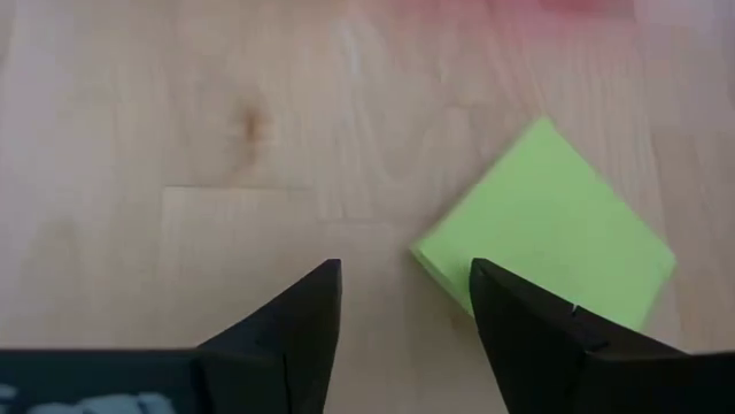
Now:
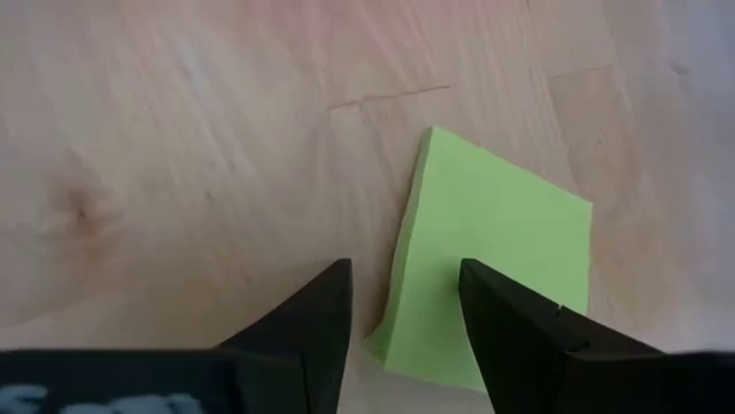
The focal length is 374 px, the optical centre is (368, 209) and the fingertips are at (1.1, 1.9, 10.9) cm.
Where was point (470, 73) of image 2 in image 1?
[574, 105]
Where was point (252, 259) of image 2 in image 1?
[352, 198]
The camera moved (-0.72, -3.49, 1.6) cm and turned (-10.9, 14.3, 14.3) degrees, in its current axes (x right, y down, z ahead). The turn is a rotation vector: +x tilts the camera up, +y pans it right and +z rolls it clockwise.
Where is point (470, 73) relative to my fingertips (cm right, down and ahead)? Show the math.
In image 1: (574, 105)
Lens distortion: small
Corrected for the turn = (574, 105) rotated by (10.9, -14.3, -14.3) degrees = (438, 0)
Shift in y = 0 - 73 = -73 px
Pixels from centre = 0 - 209 = -209 px
Depth = (focal length × move down - pixels from centre × move ahead) / shift = (374 × (-3.49) - (-209) × 1.6) / (-73) = (-1305.26 - (-334.4)) / (-73) = -970.86 / (-73) = 13.3 cm
Right of the camera = (x - centre x) × depth / focal length = (470 - 368) × 13.3 / 374 = 3.6 cm
Down from the camera = (y - centre y) × depth / focal length = (73 - 209) × 13.3 / 374 = -4.8 cm
From the fingertips = (right, down, depth) - fingertips = (3.6, -4.8, 13.3) - (1.1, 1.9, 10.9) = (2.5, -6.7, 2.4) cm
Between the fingers? no
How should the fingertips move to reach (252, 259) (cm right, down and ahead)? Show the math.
In image 1: (352, 198)
Lens distortion: small
Corrected for the turn = (352, 198) rotated by (10.9, -14.3, -14.3) degrees = (243, 141)
Shift in y = 141 - 259 = -118 px
Pixels from centre = 141 - 209 = -68 px
Depth = (focal length × move down - pixels from centre × move ahead) / shift = (374 × (-3.49) - (-68) × 1.6) / (-118) = (-1305.26 - (-108.8)) / (-118) = -1196.46 / (-118) = 10.1 cm
Right of the camera = (x - centre x) × depth / focal length = (252 - 368) × 10.1 / 374 = -3.1 cm
Down from the camera = (y - centre y) × depth / focal length = (259 - 209) × 10.1 / 374 = 1.4 cm
From the fingertips = (right, down, depth) - fingertips = (-3.1, 1.4, 10.1) - (1.1, 1.9, 10.9) = (-4.2, -0.5, -0.8) cm
Between the fingers? maybe
